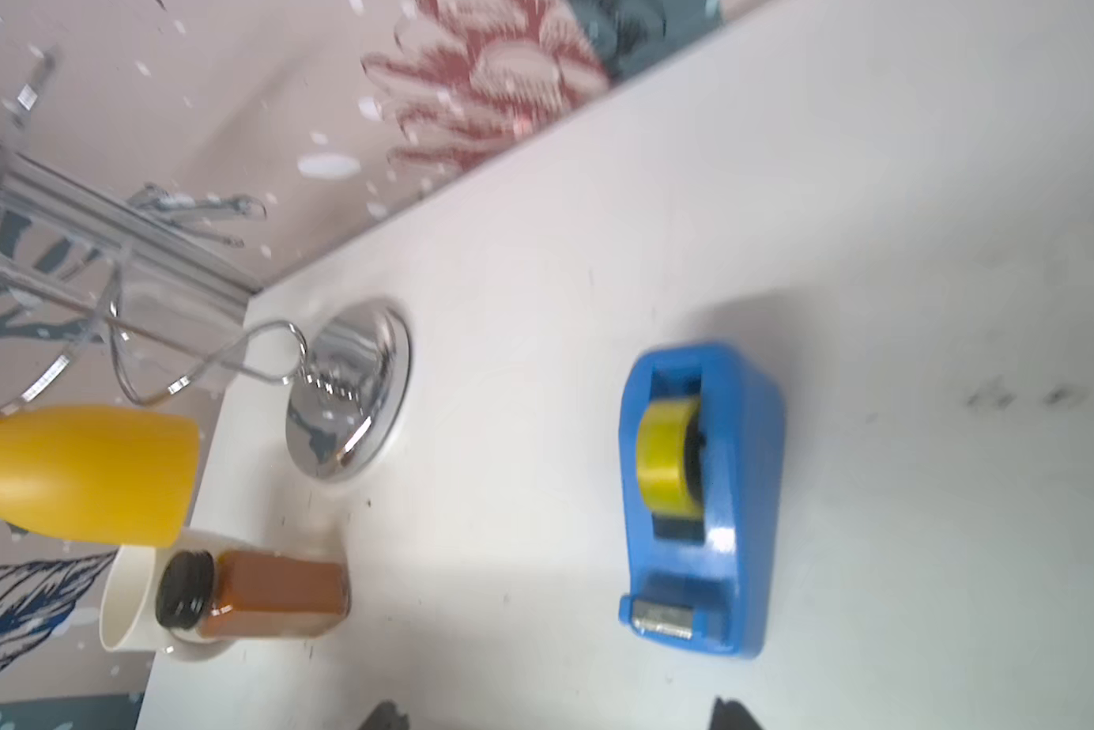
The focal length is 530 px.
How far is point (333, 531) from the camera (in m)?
0.420
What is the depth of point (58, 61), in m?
0.438
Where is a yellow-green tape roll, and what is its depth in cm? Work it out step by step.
Location: (669, 422)
Endpoints: (635, 460), (697, 457)
Size in the image = sqrt((697 - 635)**2 + (460 - 457)**2) = 62 px
Real size ~ 2.3 cm
Distance = focal length * real size / size in the image = 530 * 2.3 / 62 = 19.7 cm
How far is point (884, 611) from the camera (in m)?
0.198
